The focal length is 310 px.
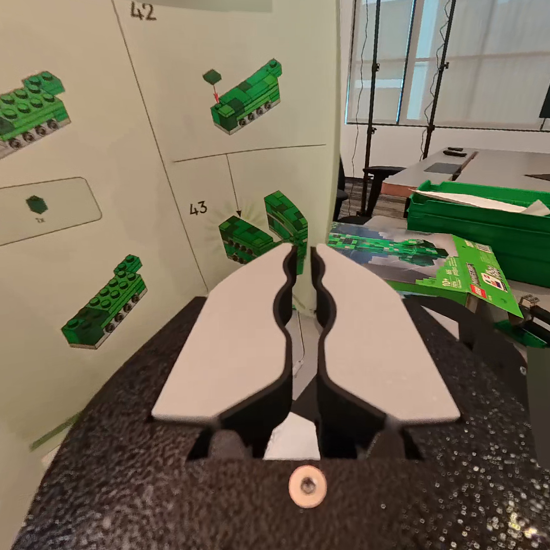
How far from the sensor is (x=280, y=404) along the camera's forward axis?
2.87 inches

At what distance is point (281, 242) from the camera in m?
0.159

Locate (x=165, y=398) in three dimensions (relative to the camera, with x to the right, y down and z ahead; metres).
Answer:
(-0.023, 0.026, 0.070)

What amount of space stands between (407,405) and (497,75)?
14.406 feet

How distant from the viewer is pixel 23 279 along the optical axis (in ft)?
0.370

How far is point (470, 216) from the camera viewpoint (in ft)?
1.733

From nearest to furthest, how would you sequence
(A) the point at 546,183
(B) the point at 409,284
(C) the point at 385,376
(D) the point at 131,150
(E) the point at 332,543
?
1. (E) the point at 332,543
2. (C) the point at 385,376
3. (D) the point at 131,150
4. (B) the point at 409,284
5. (A) the point at 546,183

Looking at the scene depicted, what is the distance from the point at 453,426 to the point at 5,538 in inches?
3.52

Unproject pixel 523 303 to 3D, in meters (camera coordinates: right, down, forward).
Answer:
(0.336, 0.039, 0.387)

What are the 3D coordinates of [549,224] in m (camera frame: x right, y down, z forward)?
(0.450, -0.082, 0.464)

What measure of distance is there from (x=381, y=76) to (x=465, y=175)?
3564 millimetres

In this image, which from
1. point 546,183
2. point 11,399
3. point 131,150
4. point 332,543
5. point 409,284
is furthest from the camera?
point 546,183

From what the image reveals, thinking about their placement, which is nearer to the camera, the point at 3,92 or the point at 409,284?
the point at 3,92

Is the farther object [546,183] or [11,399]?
[546,183]

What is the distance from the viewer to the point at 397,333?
8.0cm

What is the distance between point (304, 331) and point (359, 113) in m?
4.337

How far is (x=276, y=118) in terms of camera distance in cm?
14.1

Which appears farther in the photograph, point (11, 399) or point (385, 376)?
point (11, 399)

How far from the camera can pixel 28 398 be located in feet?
0.367

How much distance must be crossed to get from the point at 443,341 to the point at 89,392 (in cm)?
12.5

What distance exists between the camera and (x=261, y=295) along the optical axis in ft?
0.320

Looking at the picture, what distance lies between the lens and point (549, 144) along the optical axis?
298.6cm

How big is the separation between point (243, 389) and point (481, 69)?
4420 mm
